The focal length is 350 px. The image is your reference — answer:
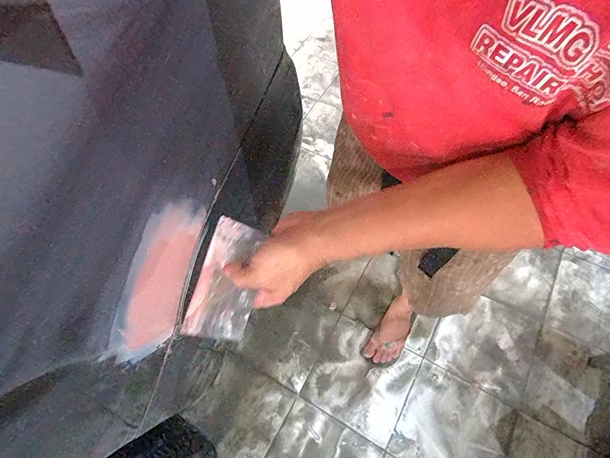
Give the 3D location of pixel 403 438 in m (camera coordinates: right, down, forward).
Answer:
(0.309, 0.660, 1.119)

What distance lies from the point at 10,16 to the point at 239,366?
122.3 cm

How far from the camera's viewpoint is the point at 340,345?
126.4 cm

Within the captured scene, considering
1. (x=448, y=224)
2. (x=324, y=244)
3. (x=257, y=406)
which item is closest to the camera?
(x=448, y=224)

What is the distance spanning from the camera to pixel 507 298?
4.179ft

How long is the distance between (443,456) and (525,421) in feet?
0.916

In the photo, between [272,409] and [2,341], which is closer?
[2,341]

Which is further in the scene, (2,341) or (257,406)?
(257,406)

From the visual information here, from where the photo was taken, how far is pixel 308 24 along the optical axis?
2156 mm

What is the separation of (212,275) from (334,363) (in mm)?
931

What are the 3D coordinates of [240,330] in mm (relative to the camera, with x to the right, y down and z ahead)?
(-68, 106, 373)

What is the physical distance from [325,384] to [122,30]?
1.171 m

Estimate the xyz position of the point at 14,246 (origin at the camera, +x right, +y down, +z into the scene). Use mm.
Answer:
(-214, 13, 261)

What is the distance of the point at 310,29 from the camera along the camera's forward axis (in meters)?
2.177

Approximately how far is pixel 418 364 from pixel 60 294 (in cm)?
115.9

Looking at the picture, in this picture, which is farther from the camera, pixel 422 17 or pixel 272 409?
pixel 272 409

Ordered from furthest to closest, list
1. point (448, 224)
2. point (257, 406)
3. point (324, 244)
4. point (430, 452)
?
point (257, 406), point (430, 452), point (324, 244), point (448, 224)

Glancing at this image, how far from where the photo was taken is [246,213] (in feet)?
1.911

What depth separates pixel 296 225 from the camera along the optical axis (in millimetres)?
367

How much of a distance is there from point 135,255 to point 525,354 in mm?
1306

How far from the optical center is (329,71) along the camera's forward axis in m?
2.034

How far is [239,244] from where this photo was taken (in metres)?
0.421

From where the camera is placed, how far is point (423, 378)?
1.183 metres
